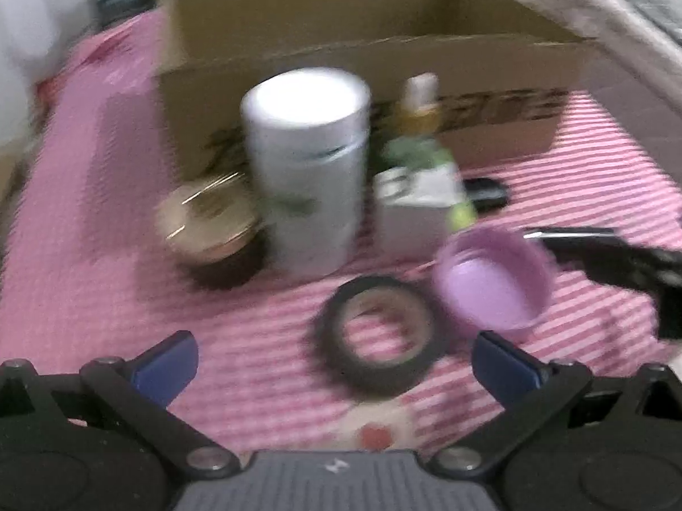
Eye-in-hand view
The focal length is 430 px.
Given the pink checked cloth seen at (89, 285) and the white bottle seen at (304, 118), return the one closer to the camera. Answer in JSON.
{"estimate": "white bottle"}
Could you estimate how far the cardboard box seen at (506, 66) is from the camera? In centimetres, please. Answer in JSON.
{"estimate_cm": 25}
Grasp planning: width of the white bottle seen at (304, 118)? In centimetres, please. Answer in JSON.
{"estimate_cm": 5}
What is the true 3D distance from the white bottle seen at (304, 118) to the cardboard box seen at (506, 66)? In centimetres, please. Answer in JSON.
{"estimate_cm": 16}
